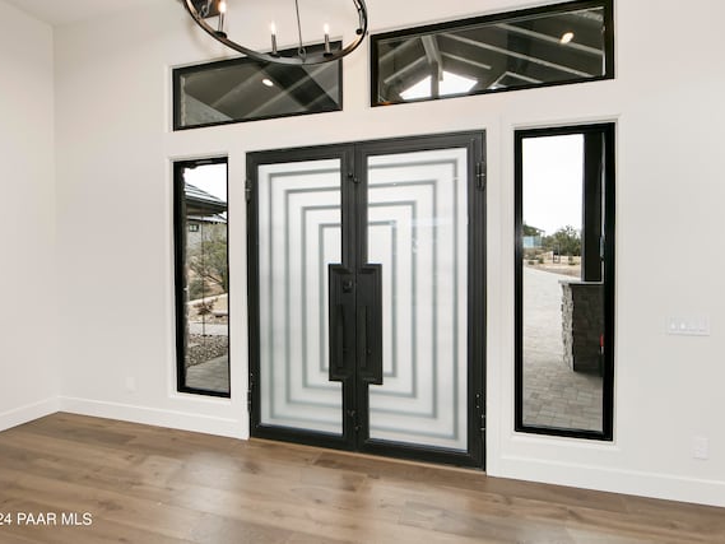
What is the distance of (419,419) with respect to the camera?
295 cm

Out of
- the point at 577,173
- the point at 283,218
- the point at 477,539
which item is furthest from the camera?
the point at 283,218

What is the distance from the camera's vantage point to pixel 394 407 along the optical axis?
119 inches

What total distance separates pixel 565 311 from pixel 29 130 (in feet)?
16.3

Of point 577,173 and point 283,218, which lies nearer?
point 577,173

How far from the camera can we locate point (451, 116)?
9.08 feet

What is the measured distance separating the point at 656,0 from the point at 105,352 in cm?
515

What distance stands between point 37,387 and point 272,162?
318 centimetres

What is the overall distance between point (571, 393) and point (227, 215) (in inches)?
121

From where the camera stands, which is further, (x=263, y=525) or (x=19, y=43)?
(x=19, y=43)

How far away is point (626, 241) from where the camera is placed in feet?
8.09

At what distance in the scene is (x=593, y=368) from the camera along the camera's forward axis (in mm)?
2718

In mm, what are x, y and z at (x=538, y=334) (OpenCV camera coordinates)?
(1271, 450, 2787)

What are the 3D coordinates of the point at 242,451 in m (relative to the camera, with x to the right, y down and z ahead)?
(-0.94, 1.42, 3.12)

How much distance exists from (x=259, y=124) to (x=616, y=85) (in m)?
2.60

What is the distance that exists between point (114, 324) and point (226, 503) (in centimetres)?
220

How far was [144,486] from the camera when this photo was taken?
2670 mm

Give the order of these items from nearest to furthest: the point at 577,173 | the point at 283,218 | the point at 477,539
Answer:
1. the point at 477,539
2. the point at 577,173
3. the point at 283,218

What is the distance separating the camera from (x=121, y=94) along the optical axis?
369 centimetres

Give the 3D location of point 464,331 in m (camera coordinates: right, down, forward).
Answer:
(0.74, 0.43, 2.82)

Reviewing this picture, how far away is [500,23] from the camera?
9.00 ft

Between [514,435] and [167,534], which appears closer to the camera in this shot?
[167,534]

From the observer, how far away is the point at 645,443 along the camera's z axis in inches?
96.7
